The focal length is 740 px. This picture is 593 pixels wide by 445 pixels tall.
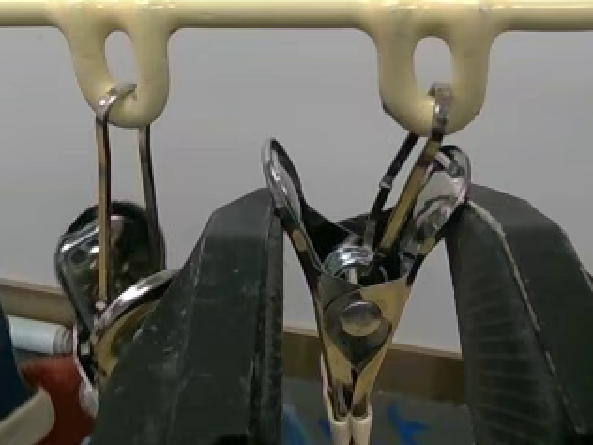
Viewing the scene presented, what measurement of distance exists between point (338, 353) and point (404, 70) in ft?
0.144

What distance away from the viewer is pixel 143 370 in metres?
0.069

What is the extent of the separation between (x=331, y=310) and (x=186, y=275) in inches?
1.28

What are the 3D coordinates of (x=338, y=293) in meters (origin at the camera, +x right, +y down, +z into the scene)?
(0.006, 0.010, 0.106)

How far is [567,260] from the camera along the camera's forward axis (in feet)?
0.260

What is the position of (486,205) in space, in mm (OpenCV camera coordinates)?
(24, -2, 91)

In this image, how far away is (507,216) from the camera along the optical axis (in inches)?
3.44

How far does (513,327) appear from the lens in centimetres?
7.5

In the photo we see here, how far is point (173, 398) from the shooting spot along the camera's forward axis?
0.216 ft

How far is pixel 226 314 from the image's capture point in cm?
7.4

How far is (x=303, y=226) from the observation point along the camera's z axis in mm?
102

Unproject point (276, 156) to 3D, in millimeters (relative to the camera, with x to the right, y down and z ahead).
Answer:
(-3, -10, 111)

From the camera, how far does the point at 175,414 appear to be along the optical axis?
65 millimetres

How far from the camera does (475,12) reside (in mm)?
94
